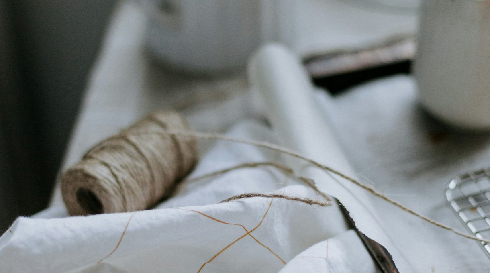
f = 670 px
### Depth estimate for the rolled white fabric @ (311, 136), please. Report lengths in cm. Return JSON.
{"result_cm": 46.0}

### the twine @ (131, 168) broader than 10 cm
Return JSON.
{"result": false}

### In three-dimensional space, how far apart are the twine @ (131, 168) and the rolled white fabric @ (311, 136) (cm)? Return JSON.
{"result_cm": 12.5}

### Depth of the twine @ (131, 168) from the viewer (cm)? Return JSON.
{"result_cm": 43.0}

